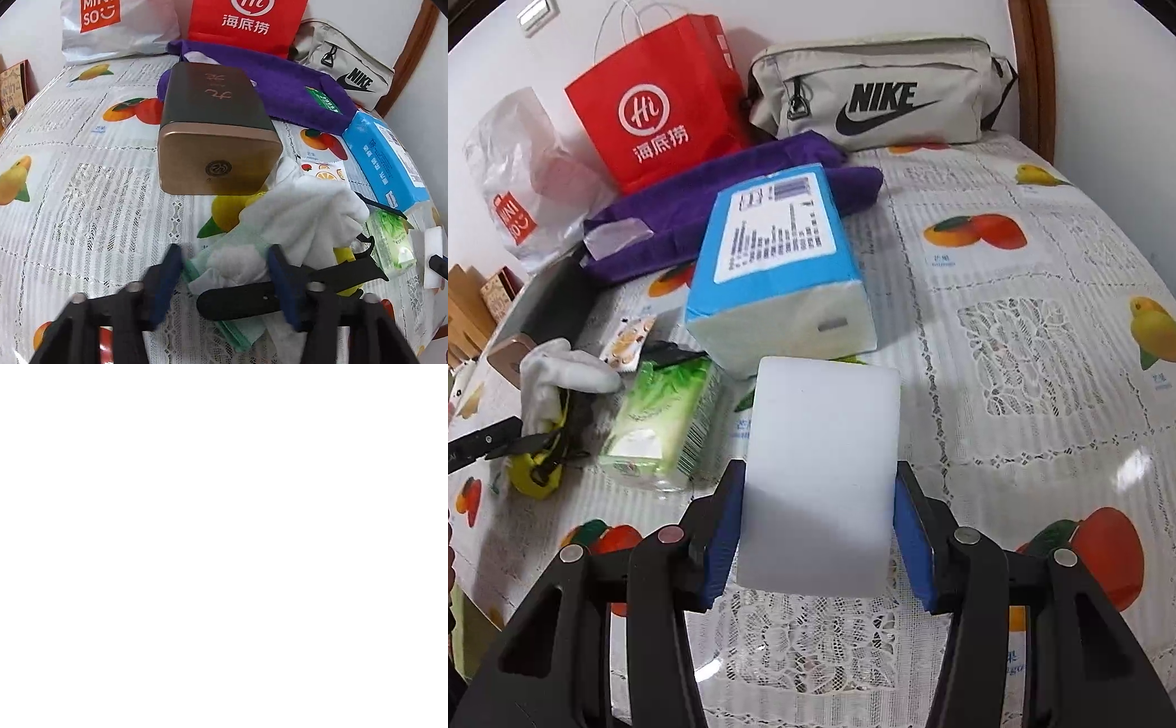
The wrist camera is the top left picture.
Which is the more distant of the gold lid at x=215, y=125 and the small fruit-print sachet at x=322, y=169?
Answer:
The more distant is the small fruit-print sachet.
Determine whether the spot at x=378, y=140 is positioned farther from the camera than the spot at x=292, y=241. True or false?
Answer:
True.
Depth reading at the white towel at x=305, y=219 (centimetres)? Round it.
Answer:
The depth is 11 cm.
How far into the scene is the spot at x=295, y=221, counting from the camera (centimetres)? Round it.
Answer:
That's 11 cm.
Tell me how far into the scene the spot at x=162, y=228 sits, measured from the camera. (in centimetres) Round it.
Answer:
The camera is 13 cm from the spot at x=162, y=228.
please estimate depth for the spot at x=180, y=112
(in centimetres) Round it.
Answer:
I'd estimate 12 cm.
Does the spot at x=194, y=128 fall at a range of less than 8 cm from the camera? True or false?
Answer:
False.
Work out how far the spot at x=181, y=196 is from the camera's viewpoint. (in centimetres) Round it.
Answer:
The camera is 15 cm from the spot at x=181, y=196.
